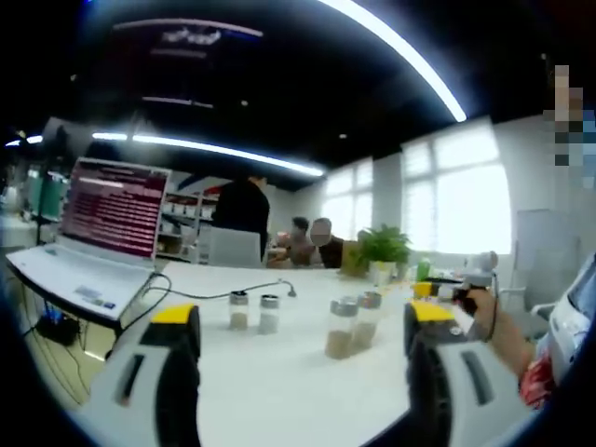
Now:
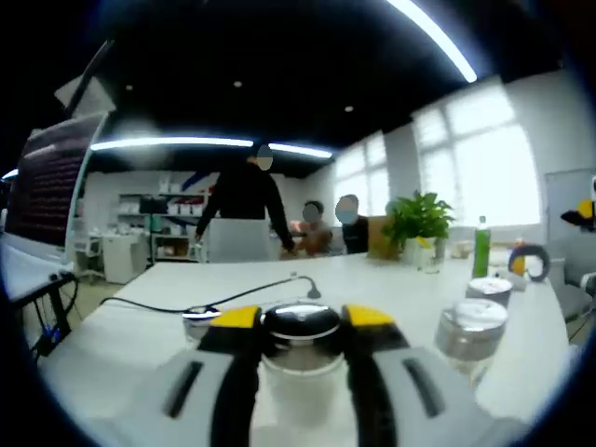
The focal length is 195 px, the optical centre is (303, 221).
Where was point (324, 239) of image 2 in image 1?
[307, 253]
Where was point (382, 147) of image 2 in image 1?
[370, 172]
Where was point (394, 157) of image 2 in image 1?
[380, 183]
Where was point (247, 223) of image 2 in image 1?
[243, 234]
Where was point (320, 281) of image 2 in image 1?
[297, 286]
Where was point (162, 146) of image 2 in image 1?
[162, 147]
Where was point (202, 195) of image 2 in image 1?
[196, 197]
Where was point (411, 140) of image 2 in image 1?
[397, 168]
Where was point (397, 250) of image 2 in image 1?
[364, 269]
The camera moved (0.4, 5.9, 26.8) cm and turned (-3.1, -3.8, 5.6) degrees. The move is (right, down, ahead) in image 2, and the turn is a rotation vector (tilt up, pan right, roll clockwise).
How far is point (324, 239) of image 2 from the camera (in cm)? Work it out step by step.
Match in image 1: (307, 253)
Lens distortion: small
Without the rotation = (307, 253) rotated by (3.1, 3.8, -5.6) degrees = (322, 241)
Parallax in x = 322 - 324 = -2 px, too small to triangulate
Depth by eye ≈ 231.8 cm
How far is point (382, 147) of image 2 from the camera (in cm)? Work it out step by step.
Match in image 1: (370, 172)
Lens distortion: too large to triangulate
Depth by eye ≈ 309.5 cm
